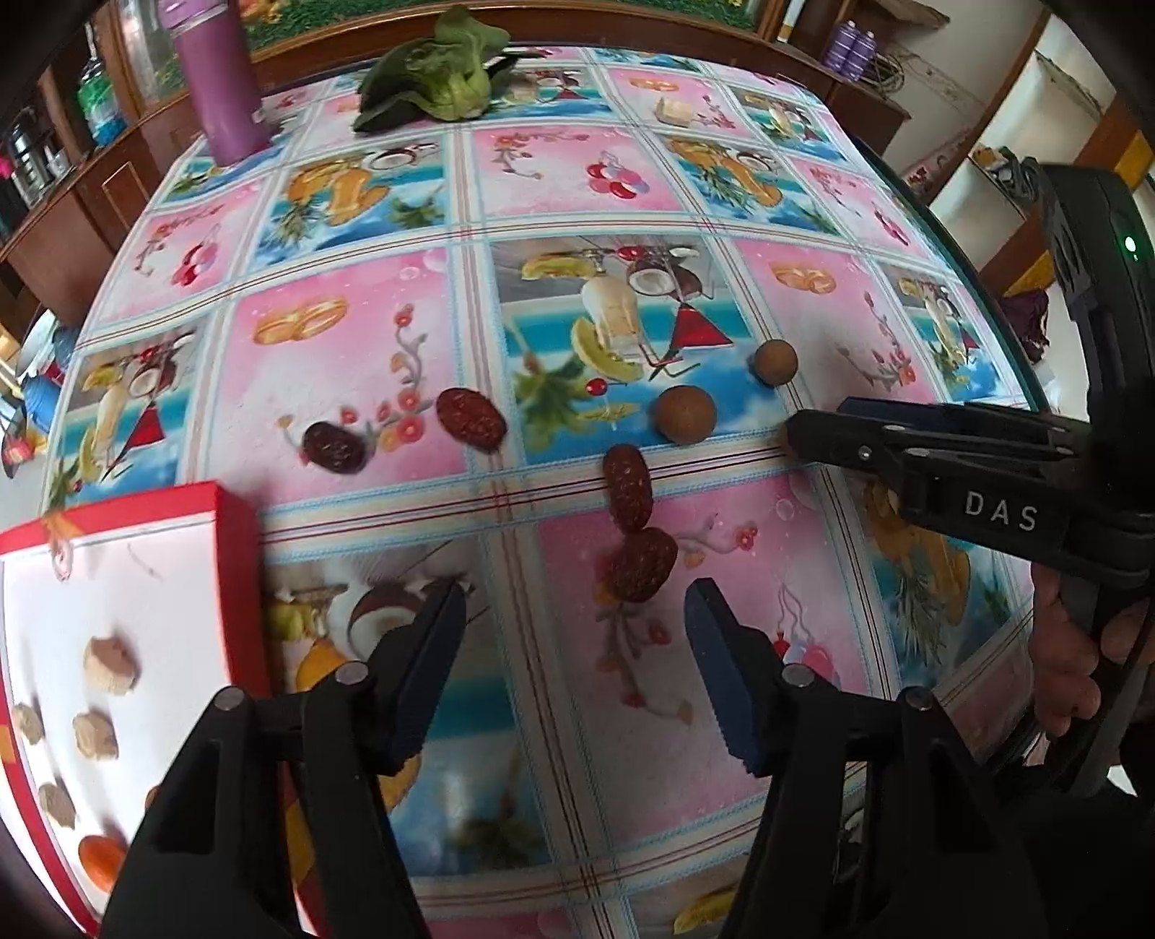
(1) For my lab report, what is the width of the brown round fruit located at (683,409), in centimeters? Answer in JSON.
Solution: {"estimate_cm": 2.5}
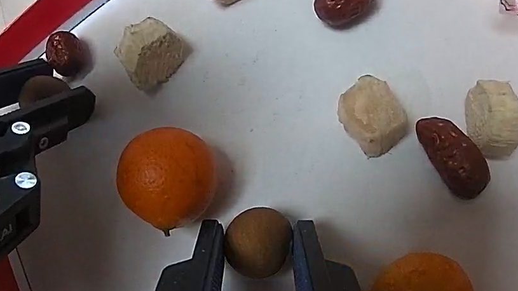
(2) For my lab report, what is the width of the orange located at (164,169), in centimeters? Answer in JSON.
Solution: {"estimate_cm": 3.2}
